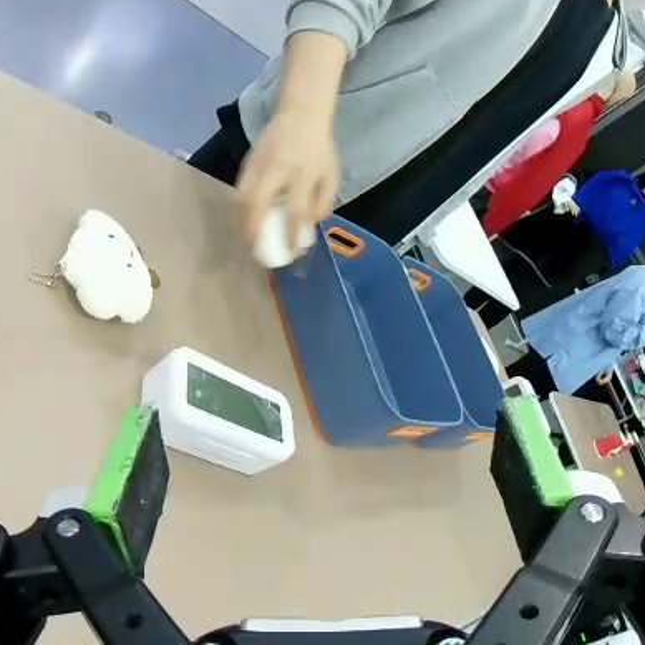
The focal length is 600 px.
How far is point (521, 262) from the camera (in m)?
3.766
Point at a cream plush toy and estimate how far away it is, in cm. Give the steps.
Pixel: (108, 267)
Edges: (76, 229), (139, 321)
Apparent span = sqrt((139 - 76)^2 + (321 - 229)^2) = 112 px
True span ≈ 9.3 cm
Distance = focal length * true span / apparent span = 600 * 9.3 / 112 = 49.8 cm
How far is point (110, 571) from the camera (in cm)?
8.3
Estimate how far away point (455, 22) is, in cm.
71.6
